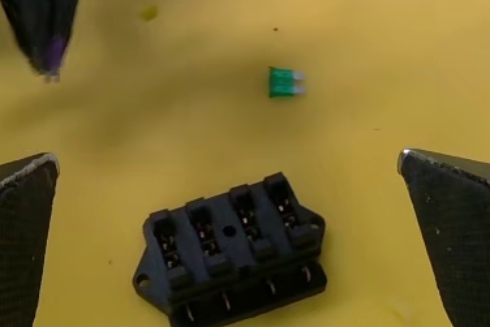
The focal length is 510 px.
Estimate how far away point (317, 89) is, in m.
0.262
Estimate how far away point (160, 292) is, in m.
0.195
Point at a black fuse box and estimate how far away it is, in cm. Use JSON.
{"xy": [230, 257], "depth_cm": 18.8}
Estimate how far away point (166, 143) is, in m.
0.250
